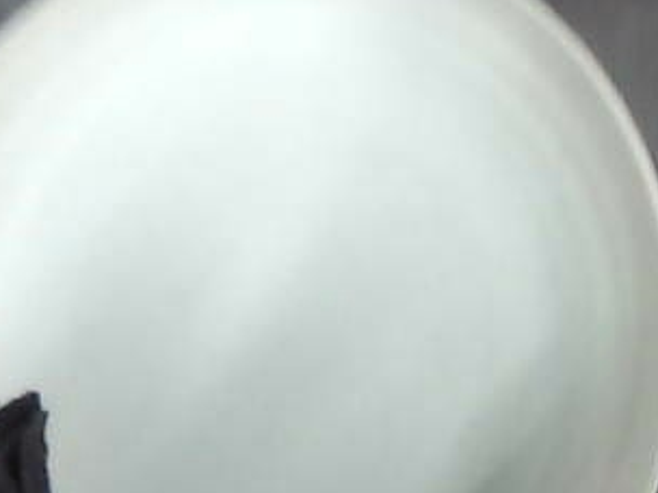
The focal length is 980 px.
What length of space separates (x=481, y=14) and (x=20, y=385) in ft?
0.510

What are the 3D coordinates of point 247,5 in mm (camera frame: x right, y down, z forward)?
(-22, -65, 263)

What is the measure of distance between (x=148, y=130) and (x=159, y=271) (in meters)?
0.039

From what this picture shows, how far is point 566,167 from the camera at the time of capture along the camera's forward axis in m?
0.231

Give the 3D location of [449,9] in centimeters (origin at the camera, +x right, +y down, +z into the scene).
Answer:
(3.0, -5.9, 24.0)

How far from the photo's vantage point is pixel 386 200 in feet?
0.825

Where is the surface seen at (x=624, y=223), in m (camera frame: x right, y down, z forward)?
(0.068, -0.005, 0.221)

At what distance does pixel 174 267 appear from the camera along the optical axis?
10.48 inches

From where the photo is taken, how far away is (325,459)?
246 mm

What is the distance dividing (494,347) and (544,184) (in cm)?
4.1

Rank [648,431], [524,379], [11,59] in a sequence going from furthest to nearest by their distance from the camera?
[11,59]
[524,379]
[648,431]

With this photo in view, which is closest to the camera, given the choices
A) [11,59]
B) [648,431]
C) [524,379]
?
[648,431]

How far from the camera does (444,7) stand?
241mm

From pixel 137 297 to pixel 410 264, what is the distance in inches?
2.93

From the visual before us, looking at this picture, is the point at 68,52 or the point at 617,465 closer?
the point at 617,465

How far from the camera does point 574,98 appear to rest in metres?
0.224

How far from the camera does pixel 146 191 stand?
272mm

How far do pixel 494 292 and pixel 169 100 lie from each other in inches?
4.08

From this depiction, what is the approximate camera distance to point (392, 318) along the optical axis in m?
0.246

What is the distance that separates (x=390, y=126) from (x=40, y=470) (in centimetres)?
15.9

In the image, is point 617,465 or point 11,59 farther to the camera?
point 11,59

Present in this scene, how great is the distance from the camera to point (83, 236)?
10.83 inches
